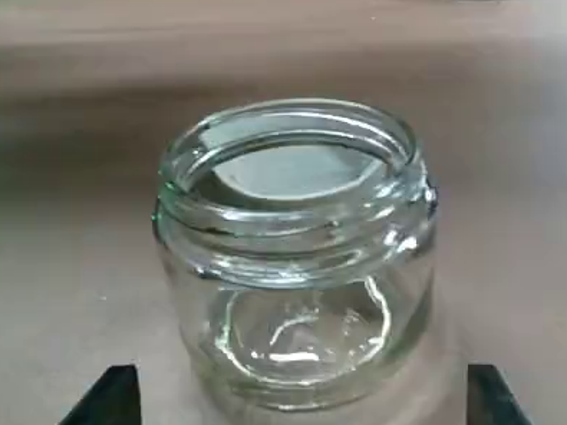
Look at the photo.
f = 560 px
the jar_width ... 102 millimeters
